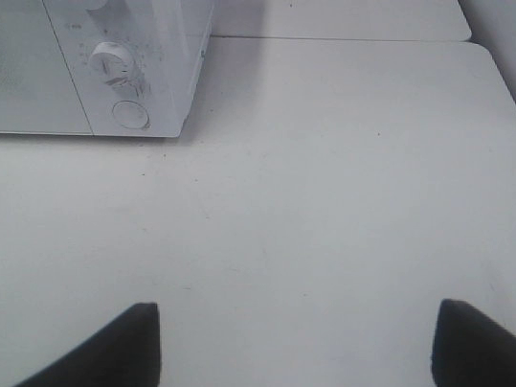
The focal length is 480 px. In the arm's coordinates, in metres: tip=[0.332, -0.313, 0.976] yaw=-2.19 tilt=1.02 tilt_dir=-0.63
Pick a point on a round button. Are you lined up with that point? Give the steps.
Round button: at (130, 114)
Spot straight below the gripper: below the picture
Offset right in the picture ≈ -0.159 m
Offset up in the picture ≈ 0.332 m
Picture right, in the arm's axes = (cos(yaw), sin(yaw)) = (cos(-2.19), sin(-2.19)) = (-0.580, -0.814)
Picture up, in the arm's axes = (-sin(yaw), cos(yaw)) = (0.814, -0.580)
Move = offset right * picture right + offset up * picture up = -0.159 * (-0.580, -0.814) + 0.332 * (0.814, -0.580) = (0.362, -0.063) m
New position = tip + move = (0.332, -0.313) + (0.362, -0.063) = (0.694, -0.376) m
Length of the move = sqrt(0.362^2 + (-0.063)^2) = 0.367 m
Lined up (within 0.02 m)? 0.367 >= 0.02, so no
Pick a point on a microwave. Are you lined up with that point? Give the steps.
Microwave: at (88, 67)
Spot straight below the gripper: below the picture
Offset right in the picture ≈ -0.187 m
Offset up in the picture ≈ 0.336 m
Picture right, in the arm's axes = (cos(yaw), sin(yaw)) = (cos(-2.19), sin(-2.19)) = (-0.580, -0.814)
Picture up, in the arm's axes = (-sin(yaw), cos(yaw)) = (0.814, -0.580)
Move = offset right * picture right + offset up * picture up = -0.187 * (-0.580, -0.814) + 0.336 * (0.814, -0.580) = (0.382, -0.043) m
New position = tip + move = (0.332, -0.313) + (0.382, -0.043) = (0.714, -0.356) m
Length of the move = sqrt(0.382^2 + (-0.043)^2) = 0.384 m
Lined up (within 0.02 m)? 0.384 >= 0.02, so no
